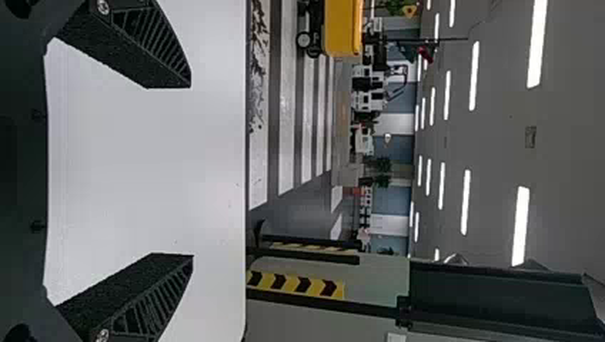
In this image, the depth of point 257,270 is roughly 7.9 feet.
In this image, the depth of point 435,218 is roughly 28.4 feet.
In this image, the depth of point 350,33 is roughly 11.5 feet.
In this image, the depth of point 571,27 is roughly 9.5 feet.
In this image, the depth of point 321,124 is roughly 17.3 feet.
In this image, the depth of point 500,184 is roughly 14.2 feet.
